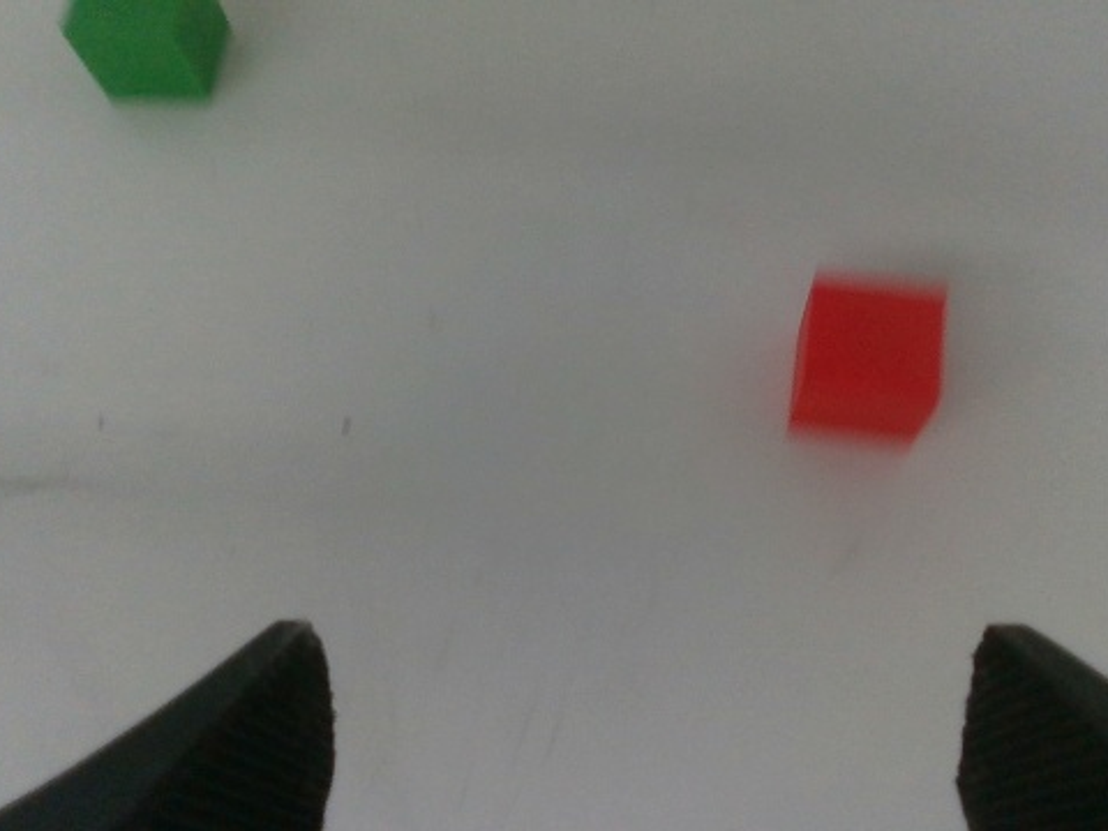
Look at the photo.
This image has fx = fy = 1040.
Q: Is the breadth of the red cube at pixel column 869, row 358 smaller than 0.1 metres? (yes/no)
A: yes
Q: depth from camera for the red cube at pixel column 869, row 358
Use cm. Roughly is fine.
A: 38
